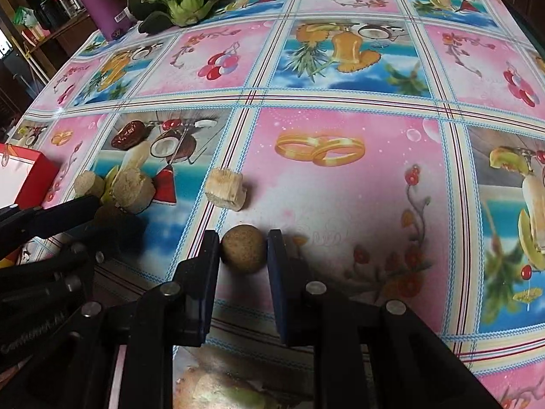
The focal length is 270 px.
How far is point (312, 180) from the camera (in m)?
0.136
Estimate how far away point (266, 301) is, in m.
0.108
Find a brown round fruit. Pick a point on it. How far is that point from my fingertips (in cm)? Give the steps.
Where the fingertips would meet: at (244, 242), depth ≈ 12.9 cm
Brown round fruit: at (243, 248), depth ≈ 11.2 cm
Forward = object depth − fingertip depth = 11.2 − 12.9 = -1.7 cm
Right of the fingertips ≈ -0.1 cm
Down from the fingertips ≈ -0.2 cm
Straight-line distance = √(forward² + right² + down²) = √((-1.7)² + (-0.1)² + (-0.2)²) = 1.7 cm
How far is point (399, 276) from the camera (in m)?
0.096
